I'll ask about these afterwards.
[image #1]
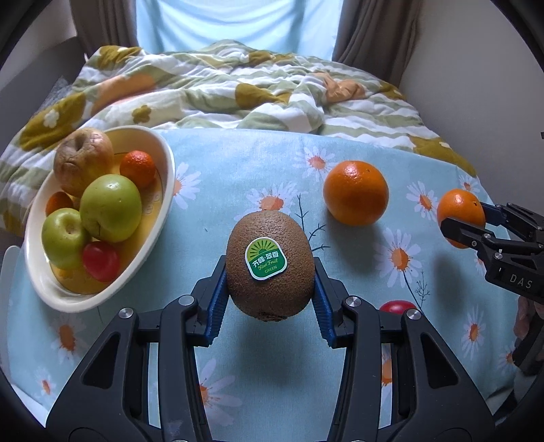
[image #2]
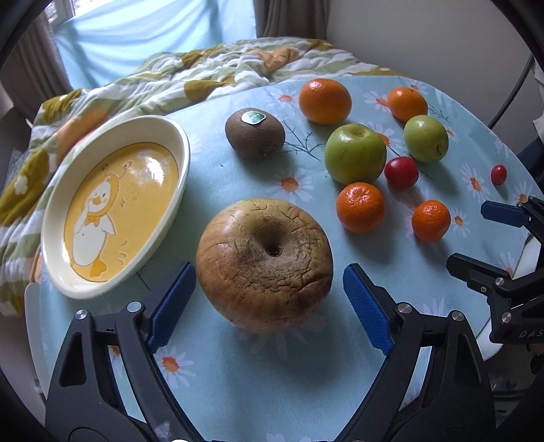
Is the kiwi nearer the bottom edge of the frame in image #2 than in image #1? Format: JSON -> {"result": "no"}
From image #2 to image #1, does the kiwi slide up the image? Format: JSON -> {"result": "no"}
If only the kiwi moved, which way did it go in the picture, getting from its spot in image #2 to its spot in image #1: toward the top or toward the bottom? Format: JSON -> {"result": "toward the bottom"}
